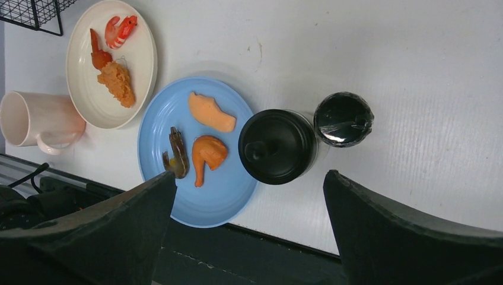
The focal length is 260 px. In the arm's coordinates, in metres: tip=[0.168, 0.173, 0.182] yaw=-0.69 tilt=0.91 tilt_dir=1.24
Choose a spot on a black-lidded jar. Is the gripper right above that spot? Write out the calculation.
Black-lidded jar: pixel (278, 143)
Spot straight below the gripper: (280, 163)
Gap right in the picture ~ -0.002 m
Gap up in the picture ~ 0.015 m
Picture right, in the arm's axes = (cos(yaw), sin(yaw)) = (cos(-0.69), sin(-0.69)) = (0.771, -0.637)
Picture up, in the arm's axes = (-sin(yaw), cos(yaw)) = (0.637, 0.771)
Move = gap right * picture right + gap up * picture up = -0.002 * (0.771, -0.637) + 0.015 * (0.637, 0.771) = (0.008, 0.013) m
New position = tip + move = (0.168, 0.173) + (0.008, 0.013) = (0.176, 0.186) m
Distance to move = sqrt(0.008**2 + 0.013**2) = 0.015 m
Lined up (within 0.02 m)? 0.015 < 0.02, so yes
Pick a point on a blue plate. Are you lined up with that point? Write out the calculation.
Blue plate: pixel (208, 205)
Spot straight below the gripper: (280, 163)
Gap right in the picture ~ -0.140 m
Gap up in the picture ~ -0.077 m
Picture right, in the arm's axes = (cos(yaw), sin(yaw)) = (cos(-0.69), sin(-0.69)) = (0.771, -0.637)
Picture up, in the arm's axes = (-sin(yaw), cos(yaw)) = (0.637, 0.771)
Move = gap right * picture right + gap up * picture up = -0.140 * (0.771, -0.637) + (-0.077) * (0.637, 0.771) = (-0.157, 0.030) m
New position = tip + move = (0.168, 0.173) + (-0.157, 0.030) = (0.011, 0.203) m
Distance to move = sqrt((-0.157)**2 + 0.030**2) = 0.160 m
Lined up (within 0.02 m)? 0.160 >= 0.02, so no
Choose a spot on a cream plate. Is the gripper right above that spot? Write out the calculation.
Cream plate: pixel (98, 107)
Spot straight below the gripper: (280, 163)
Gap right in the picture ~ -0.363 m
Gap up in the picture ~ 0.069 m
Picture right, in the arm's axes = (cos(yaw), sin(yaw)) = (cos(-0.69), sin(-0.69)) = (0.771, -0.637)
Picture up, in the arm's axes = (-sin(yaw), cos(yaw)) = (0.637, 0.771)
Move = gap right * picture right + gap up * picture up = -0.363 * (0.771, -0.637) + 0.069 * (0.637, 0.771) = (-0.236, 0.284) m
New position = tip + move = (0.168, 0.173) + (-0.236, 0.284) = (-0.068, 0.457) m
Distance to move = sqrt((-0.236)**2 + 0.284**2) = 0.369 m
Lined up (within 0.02 m)? 0.369 >= 0.02, so no
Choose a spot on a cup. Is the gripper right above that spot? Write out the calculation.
Cup: pixel (43, 123)
Spot straight below the gripper: (280, 163)
Gap right in the picture ~ -0.399 m
Gap up in the picture ~ 0.040 m
Picture right, in the arm's axes = (cos(yaw), sin(yaw)) = (cos(-0.69), sin(-0.69)) = (0.771, -0.637)
Picture up, in the arm's axes = (-sin(yaw), cos(yaw)) = (0.637, 0.771)
Move = gap right * picture right + gap up * picture up = -0.399 * (0.771, -0.637) + 0.040 * (0.637, 0.771) = (-0.282, 0.285) m
New position = tip + move = (0.168, 0.173) + (-0.282, 0.285) = (-0.114, 0.458) m
Distance to move = sqrt((-0.282)**2 + 0.285**2) = 0.401 m
Lined up (within 0.02 m)? 0.401 >= 0.02, so no
